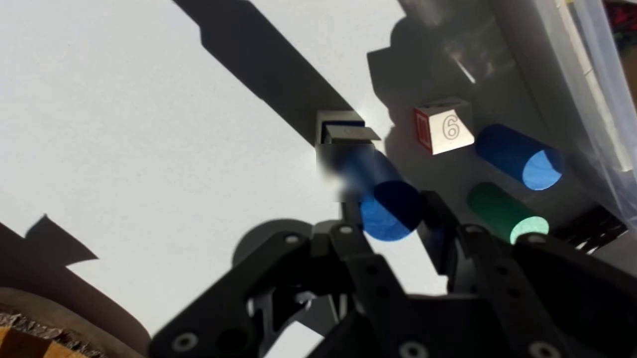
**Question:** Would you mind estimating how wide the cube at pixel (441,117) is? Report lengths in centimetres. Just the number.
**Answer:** 3.8

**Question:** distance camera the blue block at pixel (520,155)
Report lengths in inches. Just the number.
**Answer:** 9.4

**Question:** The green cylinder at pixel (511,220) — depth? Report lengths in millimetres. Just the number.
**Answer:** 256

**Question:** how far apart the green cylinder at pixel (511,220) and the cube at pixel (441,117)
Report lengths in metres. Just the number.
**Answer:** 0.089

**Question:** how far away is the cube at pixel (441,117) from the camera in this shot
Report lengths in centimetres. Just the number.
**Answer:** 24.4

